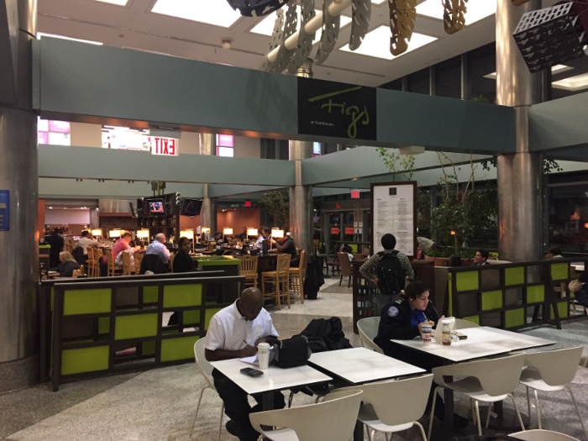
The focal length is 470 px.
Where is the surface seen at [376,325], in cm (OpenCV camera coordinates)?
(75, 95, 421)

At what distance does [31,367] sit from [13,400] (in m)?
0.41

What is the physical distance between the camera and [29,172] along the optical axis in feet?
14.8

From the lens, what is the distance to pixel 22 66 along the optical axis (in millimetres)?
4270

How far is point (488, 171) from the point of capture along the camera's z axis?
33.4 feet

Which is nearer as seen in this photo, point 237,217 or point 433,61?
point 433,61

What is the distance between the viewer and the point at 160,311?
488 cm

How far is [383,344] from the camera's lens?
11.8 feet

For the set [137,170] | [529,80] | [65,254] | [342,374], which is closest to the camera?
[342,374]

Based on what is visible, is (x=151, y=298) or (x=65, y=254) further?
(x=65, y=254)

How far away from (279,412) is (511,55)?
6804mm

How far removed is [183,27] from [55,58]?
17.3 feet

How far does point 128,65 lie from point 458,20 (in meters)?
3.22

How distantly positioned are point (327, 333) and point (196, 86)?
3074mm

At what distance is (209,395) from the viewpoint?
4195 millimetres

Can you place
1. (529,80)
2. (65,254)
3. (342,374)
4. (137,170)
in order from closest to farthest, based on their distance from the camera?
1. (342,374)
2. (529,80)
3. (65,254)
4. (137,170)

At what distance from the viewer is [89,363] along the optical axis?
15.0 ft

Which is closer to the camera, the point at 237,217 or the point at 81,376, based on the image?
the point at 81,376

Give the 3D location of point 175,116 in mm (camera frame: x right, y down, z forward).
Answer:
(-1267, -1110, 4969)

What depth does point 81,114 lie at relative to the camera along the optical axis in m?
4.53

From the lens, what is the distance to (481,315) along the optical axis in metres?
6.11

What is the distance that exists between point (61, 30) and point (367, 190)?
30.1ft

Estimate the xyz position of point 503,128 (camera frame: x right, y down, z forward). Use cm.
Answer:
(318, -139, 707)
